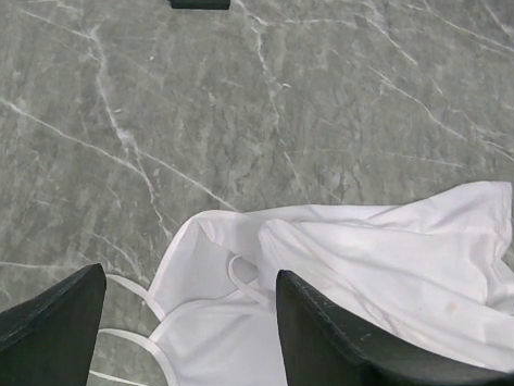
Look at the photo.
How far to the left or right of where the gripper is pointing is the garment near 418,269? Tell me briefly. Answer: Roughly 20.2cm right for the garment.
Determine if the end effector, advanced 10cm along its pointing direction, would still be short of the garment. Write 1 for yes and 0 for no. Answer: 1
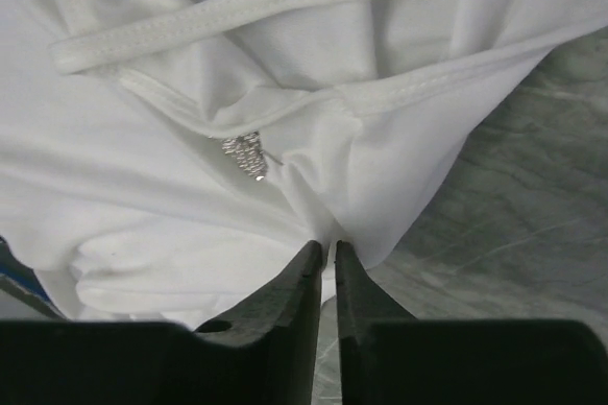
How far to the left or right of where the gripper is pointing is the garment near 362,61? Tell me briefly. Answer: Roughly 1.1cm right for the garment.
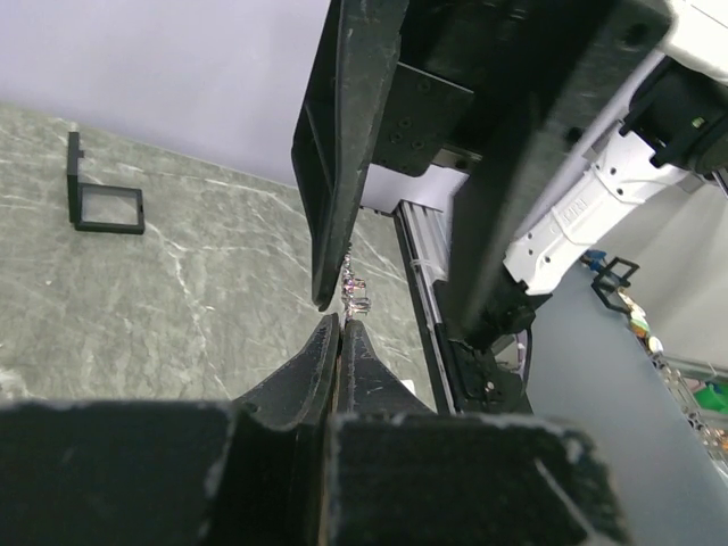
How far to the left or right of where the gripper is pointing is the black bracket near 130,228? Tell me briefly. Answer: Roughly 26.1cm left for the black bracket near 130,228.
